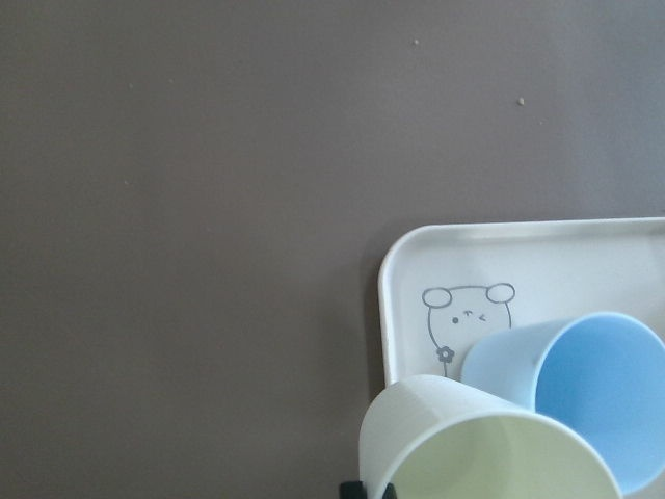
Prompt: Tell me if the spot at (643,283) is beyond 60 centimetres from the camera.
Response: no

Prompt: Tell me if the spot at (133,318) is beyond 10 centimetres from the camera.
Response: yes

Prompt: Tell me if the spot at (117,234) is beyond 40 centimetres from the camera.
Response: no

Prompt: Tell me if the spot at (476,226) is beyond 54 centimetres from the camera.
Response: no

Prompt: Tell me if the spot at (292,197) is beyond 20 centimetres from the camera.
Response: yes

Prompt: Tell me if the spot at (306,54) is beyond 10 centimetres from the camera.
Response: yes

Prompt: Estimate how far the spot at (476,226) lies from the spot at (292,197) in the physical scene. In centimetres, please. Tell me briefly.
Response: ~11.0 centimetres

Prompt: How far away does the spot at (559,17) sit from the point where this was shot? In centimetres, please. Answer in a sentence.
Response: It's about 33.4 centimetres away.

